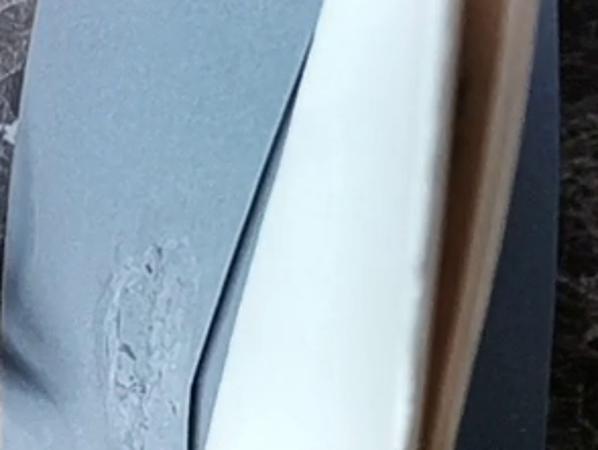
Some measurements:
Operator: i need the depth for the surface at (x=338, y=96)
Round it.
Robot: approximately 4 in
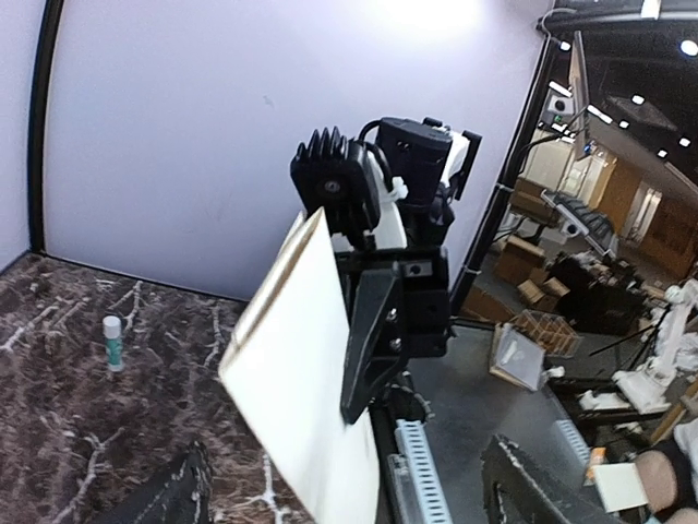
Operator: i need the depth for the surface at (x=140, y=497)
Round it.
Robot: approximately 3 in
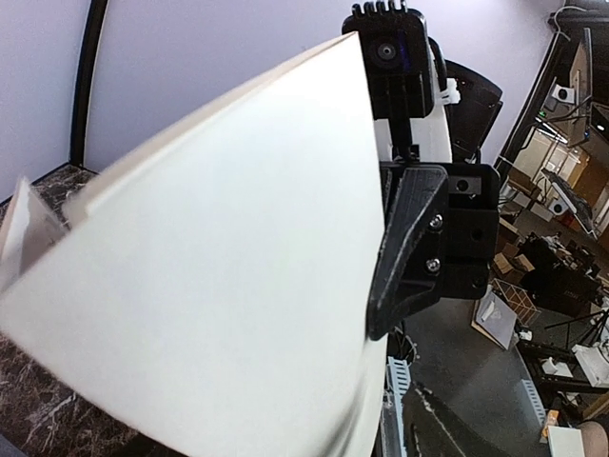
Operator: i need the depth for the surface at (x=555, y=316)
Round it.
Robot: approximately 103 in
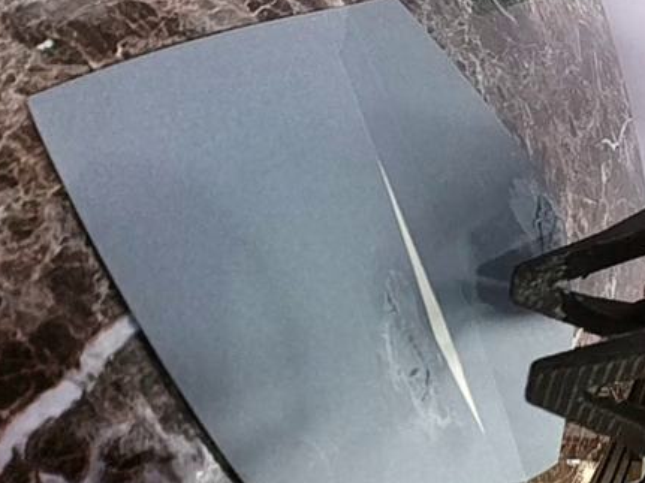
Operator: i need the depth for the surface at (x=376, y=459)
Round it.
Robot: approximately 6 in
